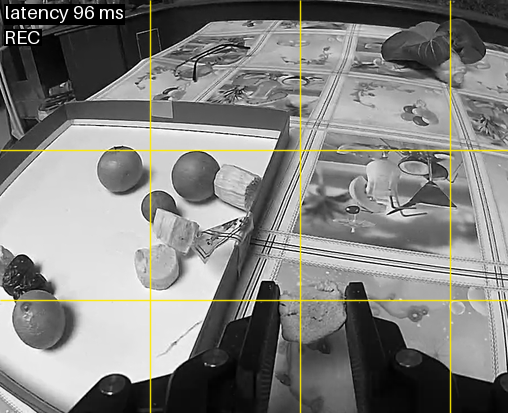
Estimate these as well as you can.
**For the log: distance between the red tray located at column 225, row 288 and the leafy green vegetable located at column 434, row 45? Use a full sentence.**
The direct distance between the red tray located at column 225, row 288 and the leafy green vegetable located at column 434, row 45 works out to 40 cm.

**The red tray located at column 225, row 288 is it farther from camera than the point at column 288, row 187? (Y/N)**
N.

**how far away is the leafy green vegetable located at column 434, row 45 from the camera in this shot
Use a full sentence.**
Seen from the camera, the leafy green vegetable located at column 434, row 45 lies at a depth of 37 cm.

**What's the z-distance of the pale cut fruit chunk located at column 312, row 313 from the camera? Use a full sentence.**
Seen from the camera, the pale cut fruit chunk located at column 312, row 313 lies at a depth of 11 cm.

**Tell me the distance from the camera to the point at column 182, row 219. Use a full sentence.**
The depth of the point at column 182, row 219 is 19 cm.

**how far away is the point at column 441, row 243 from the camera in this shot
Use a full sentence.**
The point at column 441, row 243 sits 19 cm from the camera.

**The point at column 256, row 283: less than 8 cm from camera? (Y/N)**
N.

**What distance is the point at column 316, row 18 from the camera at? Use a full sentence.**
The point at column 316, row 18 has a depth from the camera of 114 cm.

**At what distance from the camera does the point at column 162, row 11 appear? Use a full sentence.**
In camera coordinates, the point at column 162, row 11 has a depth of 129 cm.

